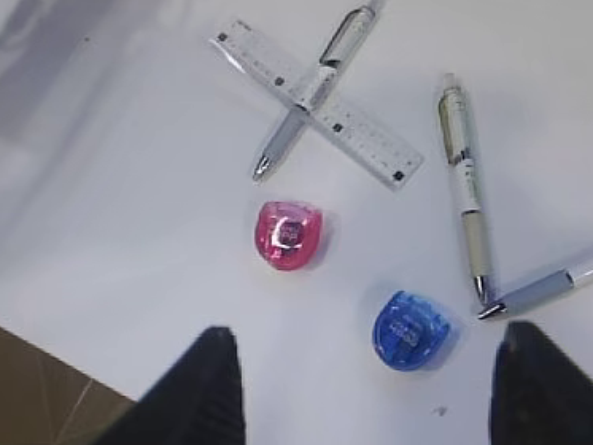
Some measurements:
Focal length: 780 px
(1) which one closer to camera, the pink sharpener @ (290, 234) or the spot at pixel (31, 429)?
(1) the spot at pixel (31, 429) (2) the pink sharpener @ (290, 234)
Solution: 2
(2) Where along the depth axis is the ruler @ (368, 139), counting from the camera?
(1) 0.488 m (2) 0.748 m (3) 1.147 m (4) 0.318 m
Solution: 1
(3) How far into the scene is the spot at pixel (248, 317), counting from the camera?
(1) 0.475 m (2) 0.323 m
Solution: 1
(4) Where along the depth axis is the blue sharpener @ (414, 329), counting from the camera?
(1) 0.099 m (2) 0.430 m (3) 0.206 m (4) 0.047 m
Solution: 2
